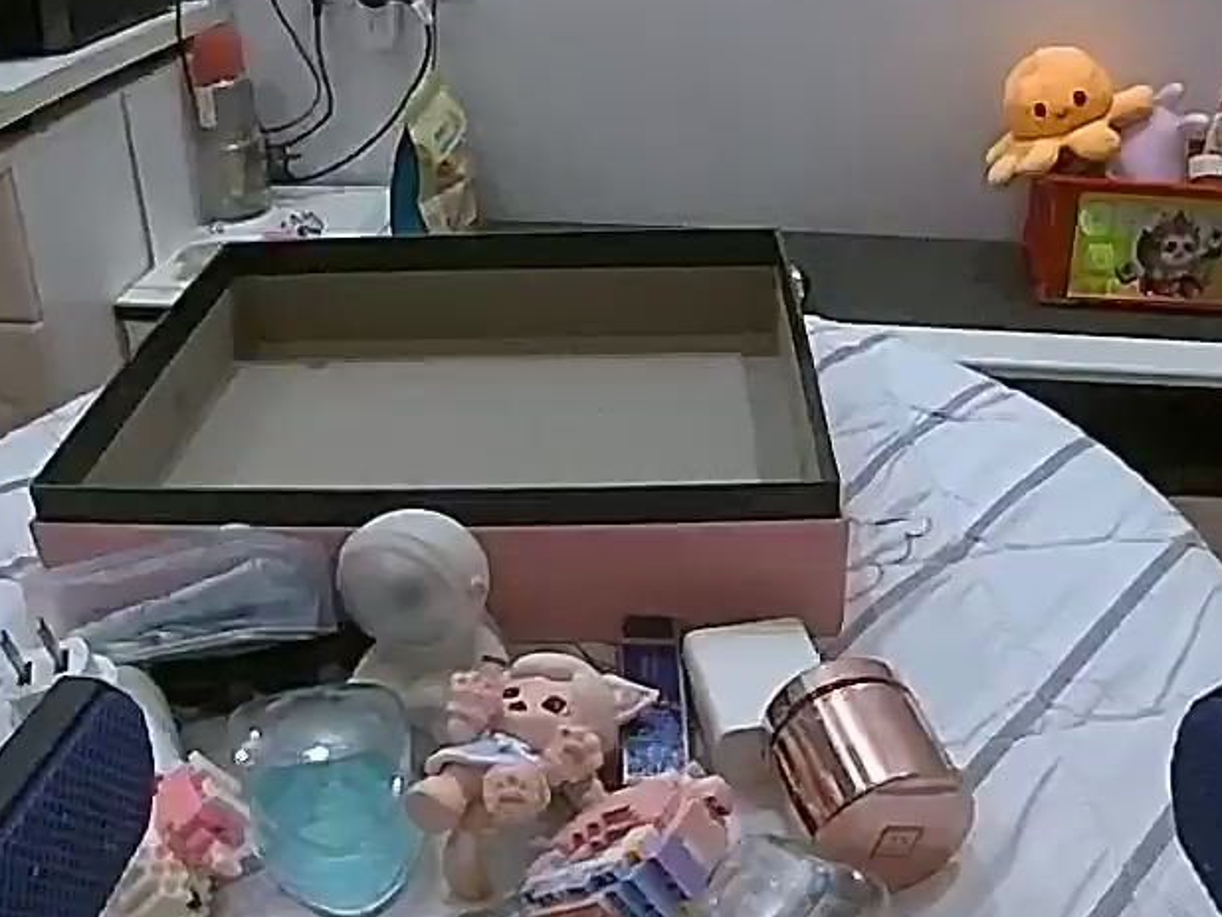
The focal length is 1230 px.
The rose-gold jar width?
A: 7.7 cm
B: 28.1 cm
C: 14.7 cm
D: 4.1 cm
D: 4.1 cm
Do you think the rose-gold jar or the orange toy crate is closer to the camera?
A: the rose-gold jar
B: the orange toy crate
A: the rose-gold jar
